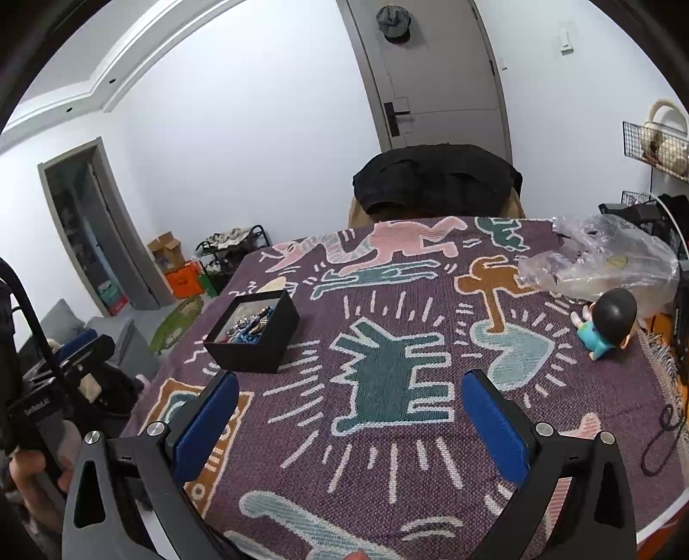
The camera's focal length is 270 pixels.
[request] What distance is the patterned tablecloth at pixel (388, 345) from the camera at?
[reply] around 13.2 inches
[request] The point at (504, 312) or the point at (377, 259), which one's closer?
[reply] the point at (504, 312)
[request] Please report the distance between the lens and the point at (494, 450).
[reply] around 2.8 inches
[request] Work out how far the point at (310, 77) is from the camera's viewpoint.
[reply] around 49.8 inches
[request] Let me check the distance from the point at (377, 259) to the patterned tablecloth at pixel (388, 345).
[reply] around 9.1 inches
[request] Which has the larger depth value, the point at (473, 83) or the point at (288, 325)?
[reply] the point at (473, 83)
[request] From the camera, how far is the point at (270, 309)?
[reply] around 15.1 inches
